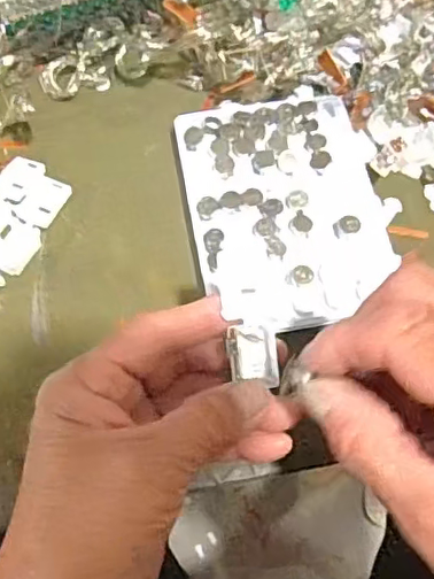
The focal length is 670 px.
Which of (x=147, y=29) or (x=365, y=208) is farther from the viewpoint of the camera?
(x=147, y=29)

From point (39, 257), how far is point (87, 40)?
135 mm

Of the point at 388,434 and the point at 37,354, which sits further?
the point at 37,354

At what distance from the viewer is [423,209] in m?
0.363

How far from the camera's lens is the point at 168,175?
0.363 meters

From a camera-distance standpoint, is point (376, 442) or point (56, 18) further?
point (56, 18)

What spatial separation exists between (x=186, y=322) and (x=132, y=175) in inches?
5.19

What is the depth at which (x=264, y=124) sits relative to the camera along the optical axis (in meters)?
0.364

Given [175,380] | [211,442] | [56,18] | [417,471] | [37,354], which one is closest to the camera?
[417,471]

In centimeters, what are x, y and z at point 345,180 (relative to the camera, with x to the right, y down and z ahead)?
(6.7, -5.7, 35.4)

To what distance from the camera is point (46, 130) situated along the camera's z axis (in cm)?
37.4

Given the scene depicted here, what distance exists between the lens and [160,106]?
0.383 m

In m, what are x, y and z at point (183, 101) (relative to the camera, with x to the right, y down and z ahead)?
(-0.020, -0.109, 0.385)

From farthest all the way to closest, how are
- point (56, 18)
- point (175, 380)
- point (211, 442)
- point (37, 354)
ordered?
1. point (56, 18)
2. point (37, 354)
3. point (175, 380)
4. point (211, 442)

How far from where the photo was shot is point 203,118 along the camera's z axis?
14.27 inches

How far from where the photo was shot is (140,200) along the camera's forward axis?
1.175ft

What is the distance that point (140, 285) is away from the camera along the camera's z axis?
1.110 ft

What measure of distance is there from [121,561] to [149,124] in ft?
0.800

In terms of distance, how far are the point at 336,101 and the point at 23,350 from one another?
0.218 m

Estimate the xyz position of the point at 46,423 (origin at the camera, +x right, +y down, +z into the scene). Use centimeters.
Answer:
(-6.0, 4.7, 23.4)

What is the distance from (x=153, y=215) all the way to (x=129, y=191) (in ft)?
0.067

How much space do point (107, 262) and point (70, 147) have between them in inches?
2.98

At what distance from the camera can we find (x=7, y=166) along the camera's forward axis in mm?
358
